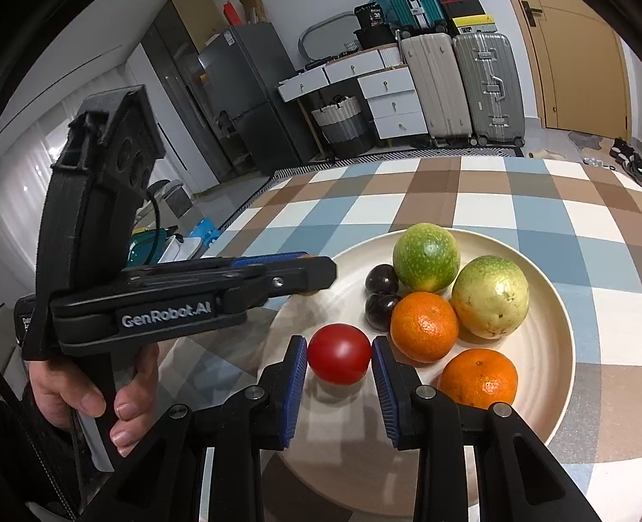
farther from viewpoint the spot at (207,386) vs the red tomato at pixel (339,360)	spot at (207,386)
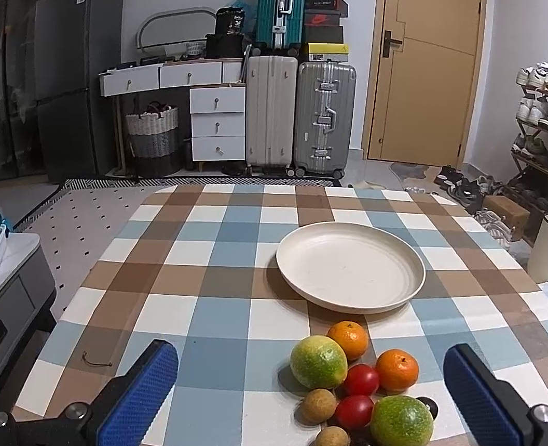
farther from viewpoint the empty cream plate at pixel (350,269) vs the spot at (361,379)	empty cream plate at pixel (350,269)
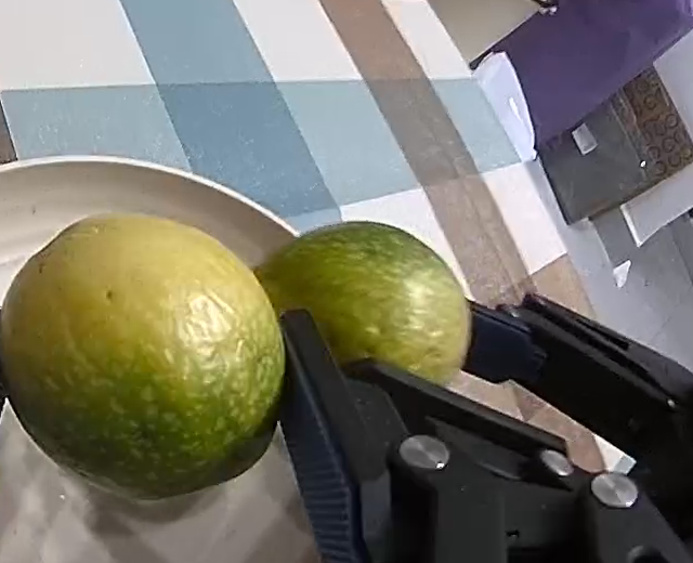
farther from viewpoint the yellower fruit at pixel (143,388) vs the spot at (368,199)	spot at (368,199)
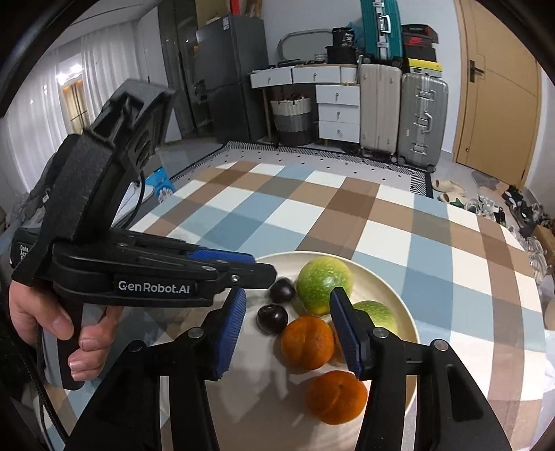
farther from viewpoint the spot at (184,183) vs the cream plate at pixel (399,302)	spot at (184,183)
